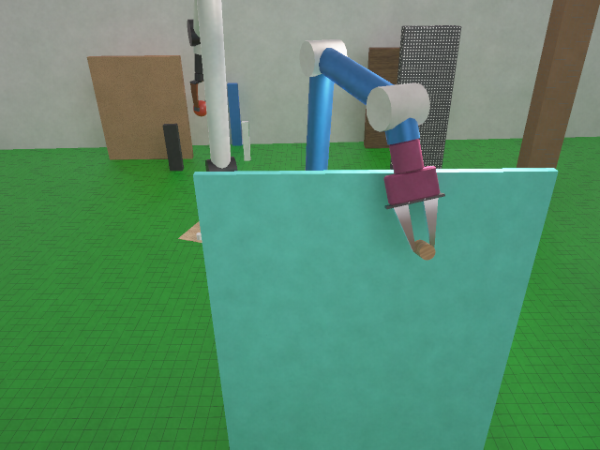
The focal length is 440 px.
Is the separation between the point at 212,7 and the camera under 2.6 meters?
=> yes
Find the depth of the point at 416,367. Measure in m. Number only.
=> 1.20
how much farther is the point at 204,43 compared to the cylinder located at 425,249
Measure in m. Number only.
=> 0.36
closer to camera: the point at 365,102 or the point at 426,151?
=> point at 365,102
How far is the point at 211,65 from where the picture was taken (m)? Number only.
=> 1.31
Let me know the depth of the point at 313,50. Measure in m. Number only.
=> 1.09
